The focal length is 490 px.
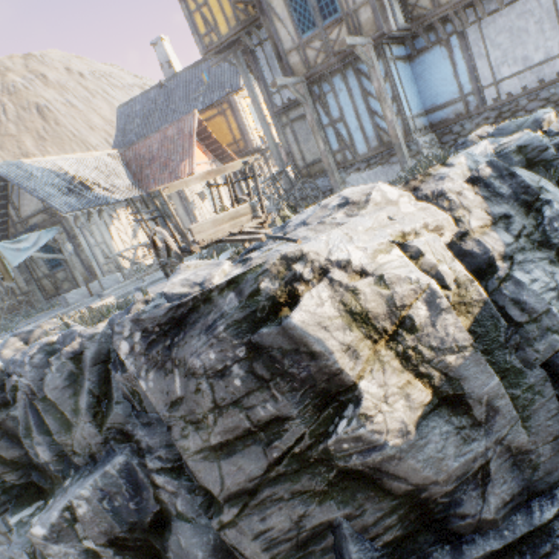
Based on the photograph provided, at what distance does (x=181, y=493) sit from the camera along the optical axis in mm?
6867

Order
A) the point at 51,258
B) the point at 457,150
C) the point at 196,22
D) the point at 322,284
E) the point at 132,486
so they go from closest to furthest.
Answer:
the point at 322,284, the point at 132,486, the point at 457,150, the point at 196,22, the point at 51,258

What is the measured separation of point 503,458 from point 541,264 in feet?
8.86

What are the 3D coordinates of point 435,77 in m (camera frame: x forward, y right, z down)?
(15.18, 4.96, -6.32)

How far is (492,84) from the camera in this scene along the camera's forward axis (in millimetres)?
14211

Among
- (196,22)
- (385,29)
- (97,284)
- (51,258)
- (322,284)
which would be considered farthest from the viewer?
(51,258)

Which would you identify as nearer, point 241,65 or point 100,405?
point 100,405

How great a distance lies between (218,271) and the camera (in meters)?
6.58

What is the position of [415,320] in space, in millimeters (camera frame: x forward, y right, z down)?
(5884, 1703, 516)

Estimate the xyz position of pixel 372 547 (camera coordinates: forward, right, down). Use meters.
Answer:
(6.33, 1.27, 3.60)

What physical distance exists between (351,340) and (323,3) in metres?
12.6

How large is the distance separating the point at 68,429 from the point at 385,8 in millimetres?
13059

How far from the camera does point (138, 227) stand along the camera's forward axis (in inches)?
1000

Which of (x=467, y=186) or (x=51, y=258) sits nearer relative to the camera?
(x=467, y=186)

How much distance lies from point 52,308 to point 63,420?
53.5ft

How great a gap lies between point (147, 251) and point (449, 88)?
53.8ft

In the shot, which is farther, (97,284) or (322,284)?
(97,284)

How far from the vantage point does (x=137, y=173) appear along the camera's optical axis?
27000 millimetres

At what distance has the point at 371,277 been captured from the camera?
19.1ft

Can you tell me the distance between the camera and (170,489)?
6.92m

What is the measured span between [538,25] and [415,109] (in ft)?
12.9

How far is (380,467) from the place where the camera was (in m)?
6.02

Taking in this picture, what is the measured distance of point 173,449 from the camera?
22.7 ft
